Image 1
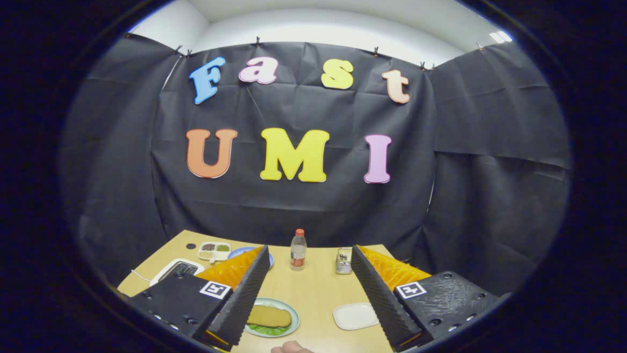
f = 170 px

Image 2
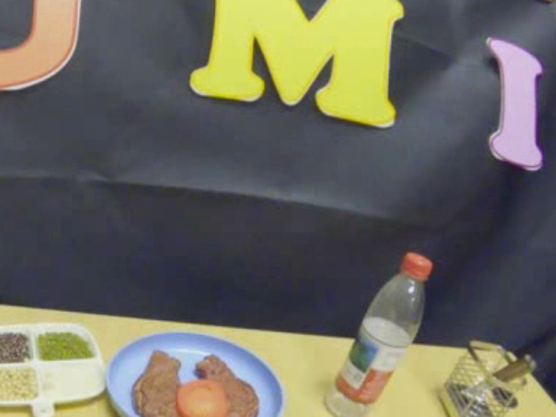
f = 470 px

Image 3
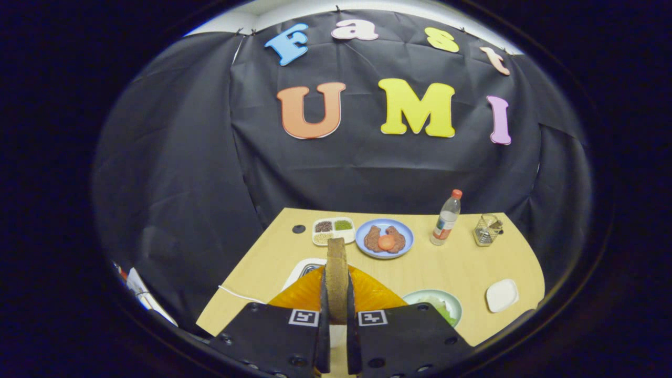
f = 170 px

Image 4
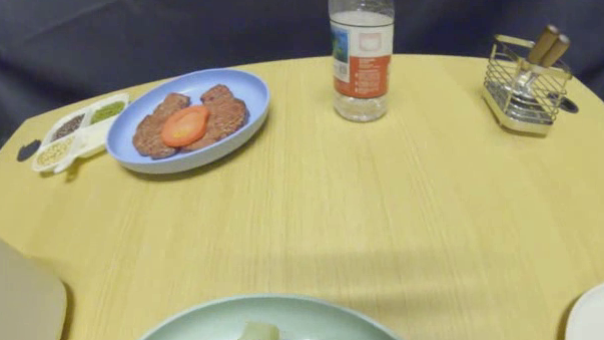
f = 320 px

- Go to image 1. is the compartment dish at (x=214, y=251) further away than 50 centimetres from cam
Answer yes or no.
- Yes
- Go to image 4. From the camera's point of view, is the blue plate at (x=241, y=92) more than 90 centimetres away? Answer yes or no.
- No
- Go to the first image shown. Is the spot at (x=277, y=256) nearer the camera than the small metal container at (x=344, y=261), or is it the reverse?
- The small metal container at (x=344, y=261)
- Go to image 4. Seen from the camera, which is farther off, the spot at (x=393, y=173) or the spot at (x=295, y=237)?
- The spot at (x=393, y=173)
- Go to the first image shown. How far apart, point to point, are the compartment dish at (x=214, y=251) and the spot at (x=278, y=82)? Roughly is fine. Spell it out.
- One hundred seven centimetres
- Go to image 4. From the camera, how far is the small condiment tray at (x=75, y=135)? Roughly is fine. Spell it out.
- Thirty-eight centimetres
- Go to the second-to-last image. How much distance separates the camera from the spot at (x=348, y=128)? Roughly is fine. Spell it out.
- Seventy-one centimetres
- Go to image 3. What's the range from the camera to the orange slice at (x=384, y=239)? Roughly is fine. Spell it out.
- Fifty-four centimetres
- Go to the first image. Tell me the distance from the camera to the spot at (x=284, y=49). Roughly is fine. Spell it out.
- Seventy-eight centimetres
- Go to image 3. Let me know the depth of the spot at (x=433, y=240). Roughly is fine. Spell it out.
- Fifty-two centimetres
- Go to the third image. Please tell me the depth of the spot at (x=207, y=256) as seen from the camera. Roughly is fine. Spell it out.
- Fifty-five centimetres
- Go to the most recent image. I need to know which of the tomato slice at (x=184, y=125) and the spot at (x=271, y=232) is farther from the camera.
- The tomato slice at (x=184, y=125)
